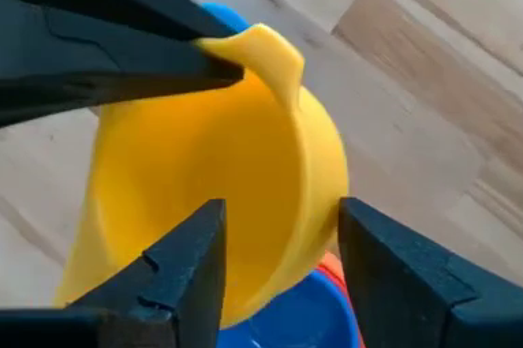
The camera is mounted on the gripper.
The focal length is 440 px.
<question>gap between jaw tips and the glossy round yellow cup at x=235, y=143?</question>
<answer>Roughly 3.3 centimeters.</answer>
